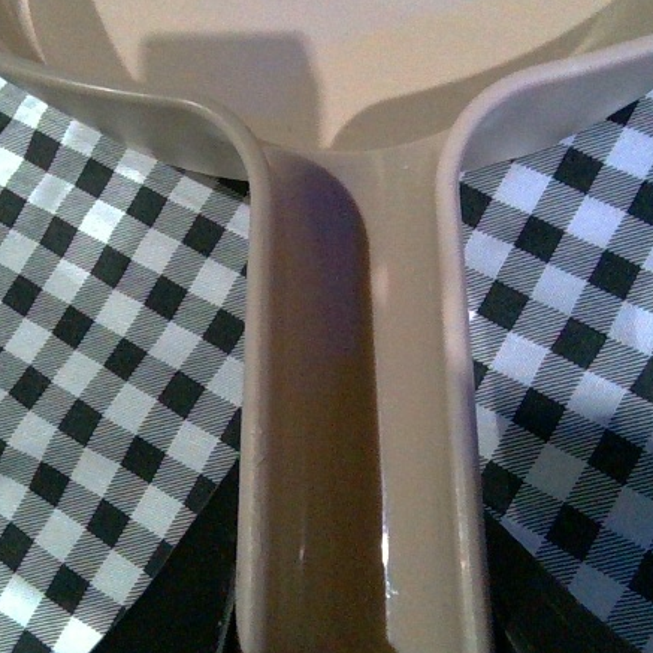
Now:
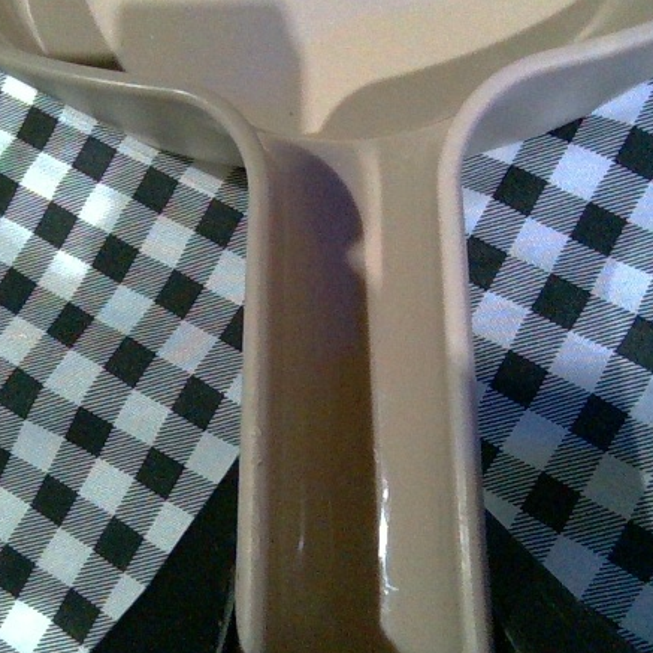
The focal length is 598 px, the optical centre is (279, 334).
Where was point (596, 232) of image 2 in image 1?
[613, 278]
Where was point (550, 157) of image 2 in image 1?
[569, 210]
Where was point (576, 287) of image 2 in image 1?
[593, 330]
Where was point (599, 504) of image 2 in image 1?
[620, 535]
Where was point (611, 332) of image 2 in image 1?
[629, 372]
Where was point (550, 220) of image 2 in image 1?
[570, 267]
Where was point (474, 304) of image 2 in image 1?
[500, 344]
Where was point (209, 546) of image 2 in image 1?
on the gripper
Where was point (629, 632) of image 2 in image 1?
out of view
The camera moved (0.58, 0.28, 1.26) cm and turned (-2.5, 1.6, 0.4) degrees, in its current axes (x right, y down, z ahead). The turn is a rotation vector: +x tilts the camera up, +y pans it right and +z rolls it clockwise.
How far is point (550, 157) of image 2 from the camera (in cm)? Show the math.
Same point in image 1: (569, 210)
Lens distortion: small
Corrected for the turn = (569, 210) rotated by (2.5, -1.6, -0.4) degrees = (550, 182)
Disparity in y = 182 - 157 = 25 px
Pixels from centre = 182 - 334 = -152 px
Depth = (focal length * move down - pixels from centre * move ahead) / disparity = (598 * 0.28 - (-152) * 1.26) / 25 = (167.44 - (-191.52)) / 25 = 358.96 / 25 = 14.4 cm
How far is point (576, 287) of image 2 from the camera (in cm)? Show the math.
Same point in image 1: (593, 330)
Lens distortion: small
Corrected for the turn = (593, 330) rotated by (2.5, -1.6, -0.4) degrees = (572, 302)
Disparity in y = 302 - 287 = 15 px
Pixels from centre = 302 - 334 = -32 px
Depth = (focal length * move down - pixels from centre * move ahead) / disparity = (598 * 0.28 - (-32) * 1.26) / 15 = (167.44 - (-40.32)) / 15 = 207.76 / 15 = 13.9 cm
